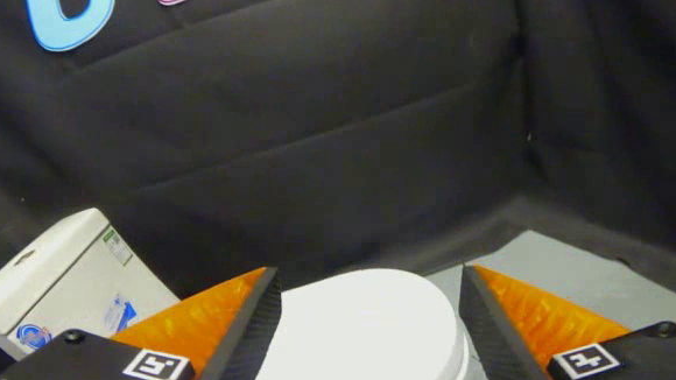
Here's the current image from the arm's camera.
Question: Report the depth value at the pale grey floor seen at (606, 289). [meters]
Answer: Around 0.73 m.

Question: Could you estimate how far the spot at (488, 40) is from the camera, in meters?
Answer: Around 0.91 m.

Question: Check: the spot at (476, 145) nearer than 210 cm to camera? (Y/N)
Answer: Y.

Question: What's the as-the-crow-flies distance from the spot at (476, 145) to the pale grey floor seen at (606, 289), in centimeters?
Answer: Around 60 cm.

